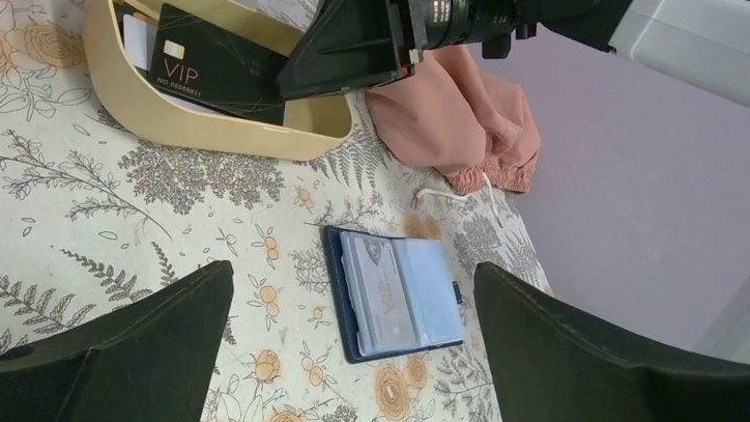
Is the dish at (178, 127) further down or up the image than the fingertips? up
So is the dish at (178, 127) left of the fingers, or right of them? left
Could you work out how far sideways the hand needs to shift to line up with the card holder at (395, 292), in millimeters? right 30 mm
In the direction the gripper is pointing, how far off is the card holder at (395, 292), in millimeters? 105 mm
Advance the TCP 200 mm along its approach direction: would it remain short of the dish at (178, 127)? no
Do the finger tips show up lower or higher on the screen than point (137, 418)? higher
